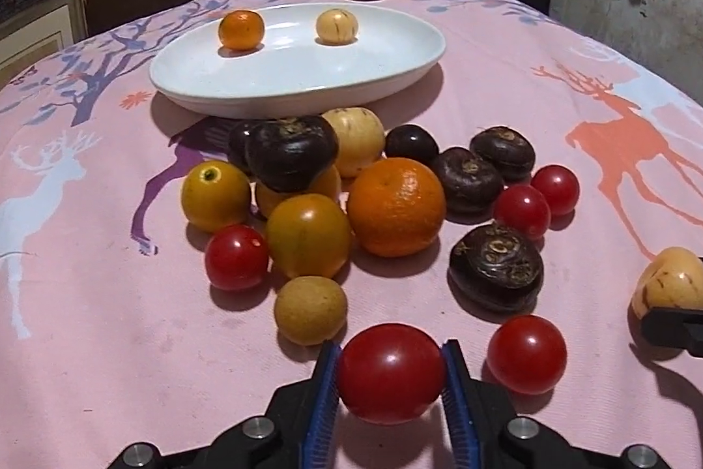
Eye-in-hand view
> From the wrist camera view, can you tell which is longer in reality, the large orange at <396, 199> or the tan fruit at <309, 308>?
large orange
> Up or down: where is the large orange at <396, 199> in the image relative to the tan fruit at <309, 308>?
up
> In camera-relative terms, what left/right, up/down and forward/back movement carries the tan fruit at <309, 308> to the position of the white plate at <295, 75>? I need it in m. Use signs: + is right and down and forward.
[-0.050, -0.170, 0.164]
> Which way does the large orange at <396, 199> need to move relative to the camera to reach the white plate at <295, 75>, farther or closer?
farther
